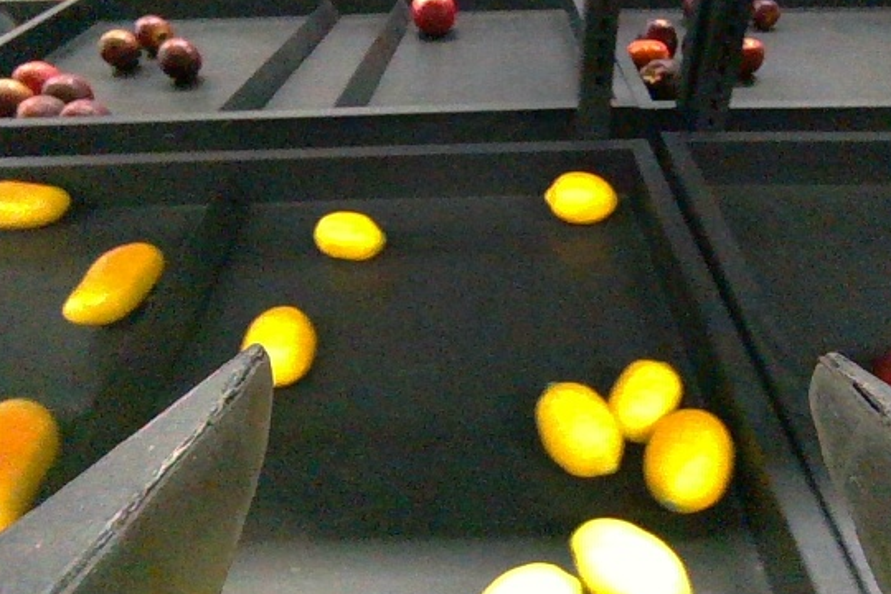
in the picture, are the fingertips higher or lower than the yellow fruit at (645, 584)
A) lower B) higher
B)
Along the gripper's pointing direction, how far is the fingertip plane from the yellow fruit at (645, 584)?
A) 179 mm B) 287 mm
A)
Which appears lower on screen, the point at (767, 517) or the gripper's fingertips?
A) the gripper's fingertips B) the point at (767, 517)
B)
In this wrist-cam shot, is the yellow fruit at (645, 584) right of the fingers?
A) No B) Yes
B)
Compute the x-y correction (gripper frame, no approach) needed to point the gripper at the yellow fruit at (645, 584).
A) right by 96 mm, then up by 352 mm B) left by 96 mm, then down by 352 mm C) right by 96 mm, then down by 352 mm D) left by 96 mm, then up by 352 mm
C)
